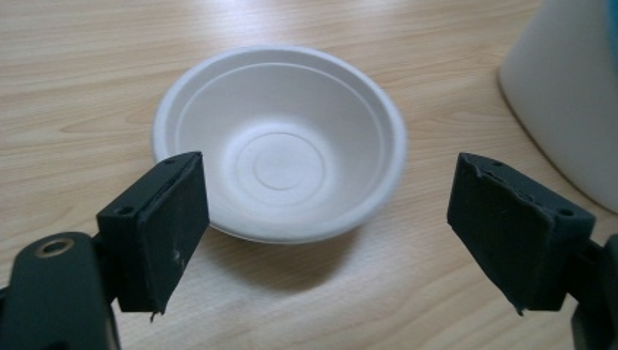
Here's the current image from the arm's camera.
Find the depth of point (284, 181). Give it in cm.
20.1 cm.

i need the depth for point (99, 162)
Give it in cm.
19.5 cm.

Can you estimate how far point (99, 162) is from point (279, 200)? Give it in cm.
11.4 cm.

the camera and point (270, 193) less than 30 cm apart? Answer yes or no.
Yes.

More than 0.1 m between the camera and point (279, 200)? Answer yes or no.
Yes.

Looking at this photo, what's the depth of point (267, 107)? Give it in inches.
8.8 in.

